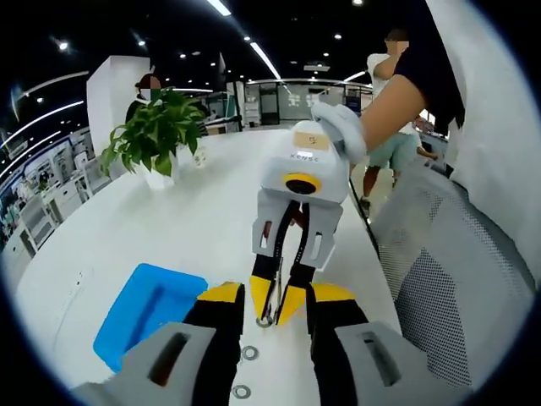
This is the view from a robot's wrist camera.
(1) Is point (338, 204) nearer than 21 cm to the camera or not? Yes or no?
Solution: yes
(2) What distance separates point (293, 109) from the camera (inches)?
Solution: about 209.2 in
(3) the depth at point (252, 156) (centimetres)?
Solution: about 80.9 cm
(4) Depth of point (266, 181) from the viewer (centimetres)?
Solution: about 14.2 cm
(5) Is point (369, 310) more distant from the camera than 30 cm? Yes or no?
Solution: no
